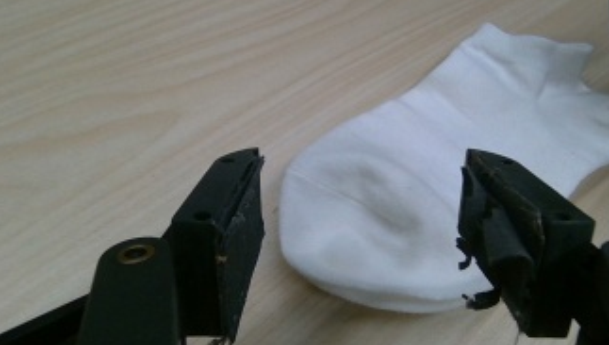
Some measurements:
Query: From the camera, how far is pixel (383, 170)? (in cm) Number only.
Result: 14.2
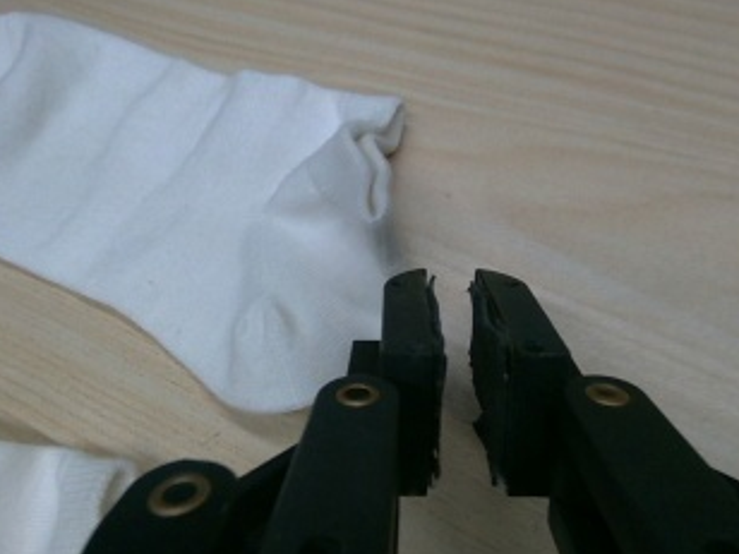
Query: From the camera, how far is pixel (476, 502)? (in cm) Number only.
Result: 10.5
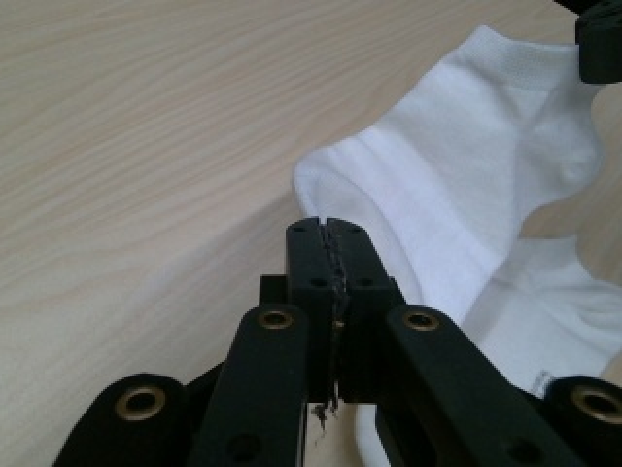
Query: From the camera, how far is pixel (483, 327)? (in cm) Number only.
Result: 20.6
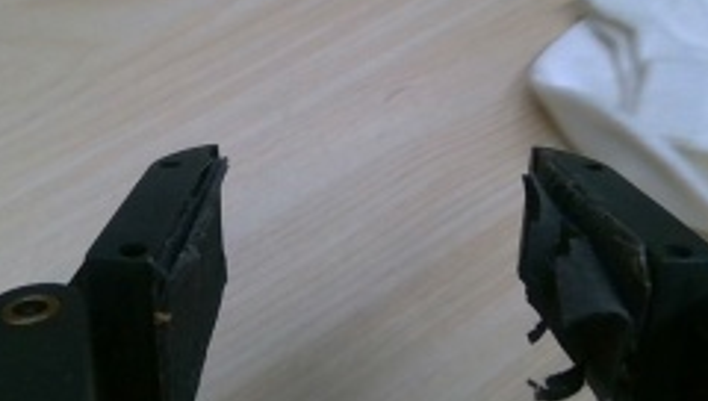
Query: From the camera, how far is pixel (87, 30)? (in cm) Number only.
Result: 17.1
